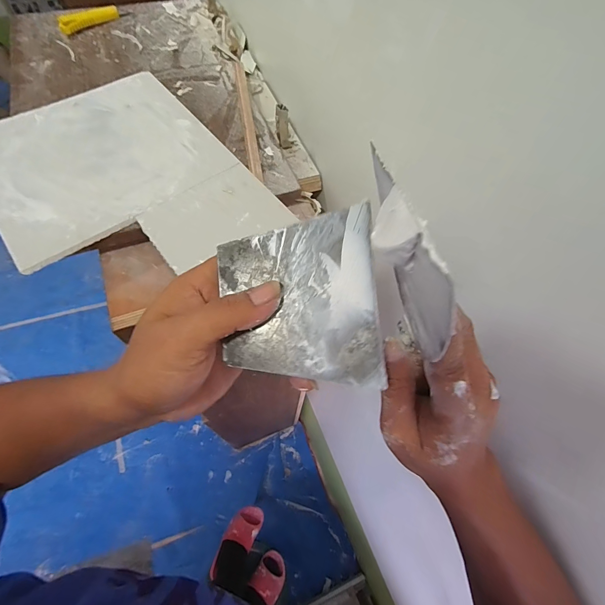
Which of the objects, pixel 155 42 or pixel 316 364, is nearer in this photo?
pixel 316 364

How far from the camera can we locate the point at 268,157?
1.740 feet

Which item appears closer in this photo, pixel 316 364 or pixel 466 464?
pixel 316 364

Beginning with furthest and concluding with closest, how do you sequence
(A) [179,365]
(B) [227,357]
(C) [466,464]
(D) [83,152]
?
(D) [83,152]
(C) [466,464]
(B) [227,357]
(A) [179,365]

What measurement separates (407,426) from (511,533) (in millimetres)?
145

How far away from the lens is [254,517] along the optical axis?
50.23 inches

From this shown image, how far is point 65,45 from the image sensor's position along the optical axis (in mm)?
638

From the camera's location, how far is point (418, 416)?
22.3 centimetres

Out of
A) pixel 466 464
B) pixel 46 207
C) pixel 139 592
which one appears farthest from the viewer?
pixel 46 207

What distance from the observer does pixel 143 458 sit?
5.610 ft

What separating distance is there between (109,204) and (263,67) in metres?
0.440

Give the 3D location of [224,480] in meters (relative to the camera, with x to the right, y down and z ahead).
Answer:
(-0.385, 0.877, 1.644)

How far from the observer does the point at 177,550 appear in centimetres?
151.7

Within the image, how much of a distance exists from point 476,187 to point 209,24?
0.700m

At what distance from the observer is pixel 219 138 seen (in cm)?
54.4

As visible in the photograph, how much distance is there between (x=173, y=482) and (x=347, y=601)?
3.057 ft

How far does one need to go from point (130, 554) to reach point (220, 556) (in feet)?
1.878

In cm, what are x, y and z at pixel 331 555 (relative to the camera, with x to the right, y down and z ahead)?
(13.1, 112.8, 148.5)

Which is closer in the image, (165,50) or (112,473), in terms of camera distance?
(165,50)

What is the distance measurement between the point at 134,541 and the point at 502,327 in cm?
183.5

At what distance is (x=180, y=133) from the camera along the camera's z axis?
52.4cm

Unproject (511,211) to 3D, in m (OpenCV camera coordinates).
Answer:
(0.224, -0.098, 0.357)

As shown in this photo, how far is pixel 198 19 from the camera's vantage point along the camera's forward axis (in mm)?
717
